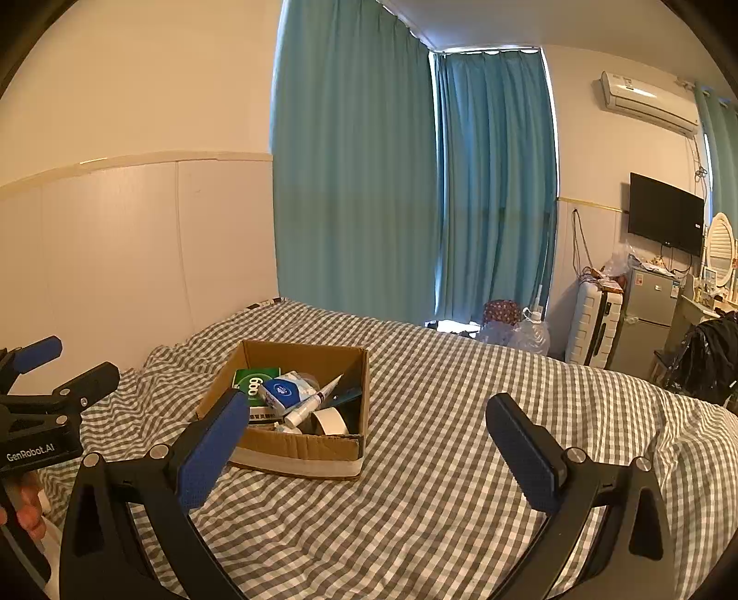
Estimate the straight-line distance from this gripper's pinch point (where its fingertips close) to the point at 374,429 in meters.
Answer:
0.330

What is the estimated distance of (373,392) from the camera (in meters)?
0.499

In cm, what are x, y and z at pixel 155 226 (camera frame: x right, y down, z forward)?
(-52.1, -20.4, 52.7)

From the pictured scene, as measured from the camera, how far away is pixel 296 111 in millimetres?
838

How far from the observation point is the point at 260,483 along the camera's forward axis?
0.321 metres

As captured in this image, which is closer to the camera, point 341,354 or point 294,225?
point 341,354

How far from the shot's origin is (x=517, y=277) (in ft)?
6.661

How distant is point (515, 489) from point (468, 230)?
2088 millimetres

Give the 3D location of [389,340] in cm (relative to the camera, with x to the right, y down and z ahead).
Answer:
(4.4, 6.7, 63.8)

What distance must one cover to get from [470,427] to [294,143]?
1.016 metres

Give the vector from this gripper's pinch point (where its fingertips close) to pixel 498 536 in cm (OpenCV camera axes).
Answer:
(14.4, 21.7, 9.0)

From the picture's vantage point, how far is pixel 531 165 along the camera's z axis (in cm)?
165.5

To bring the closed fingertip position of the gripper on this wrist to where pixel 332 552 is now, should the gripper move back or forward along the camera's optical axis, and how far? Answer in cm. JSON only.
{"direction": "forward", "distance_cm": 9.9}

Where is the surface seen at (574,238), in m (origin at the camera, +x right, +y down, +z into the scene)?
(1.455, -0.511, 1.581)

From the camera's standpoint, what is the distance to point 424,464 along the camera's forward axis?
1.134 feet

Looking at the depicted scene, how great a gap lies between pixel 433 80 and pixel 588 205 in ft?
5.114

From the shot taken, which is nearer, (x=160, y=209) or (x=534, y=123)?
(x=160, y=209)

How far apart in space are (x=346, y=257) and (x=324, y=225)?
0.676ft

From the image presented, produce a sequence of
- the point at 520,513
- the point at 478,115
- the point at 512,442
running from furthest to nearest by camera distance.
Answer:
the point at 478,115 > the point at 520,513 > the point at 512,442

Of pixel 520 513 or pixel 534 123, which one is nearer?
pixel 520 513

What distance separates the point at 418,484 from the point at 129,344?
0.689m

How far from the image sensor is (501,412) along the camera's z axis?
0.302 ft

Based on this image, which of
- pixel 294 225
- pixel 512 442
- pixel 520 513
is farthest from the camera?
pixel 294 225

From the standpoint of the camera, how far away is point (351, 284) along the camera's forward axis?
1.338 m

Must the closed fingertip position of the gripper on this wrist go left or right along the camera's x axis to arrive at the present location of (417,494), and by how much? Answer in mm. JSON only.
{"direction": "right", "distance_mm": 60}

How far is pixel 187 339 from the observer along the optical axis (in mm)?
630

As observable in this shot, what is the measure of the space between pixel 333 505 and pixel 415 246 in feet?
5.645
